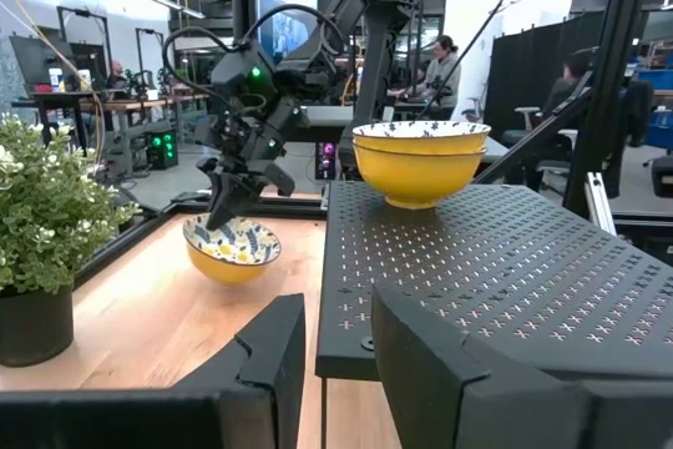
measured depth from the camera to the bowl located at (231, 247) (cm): 53
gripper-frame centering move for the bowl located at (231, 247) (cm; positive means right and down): [-10, 15]
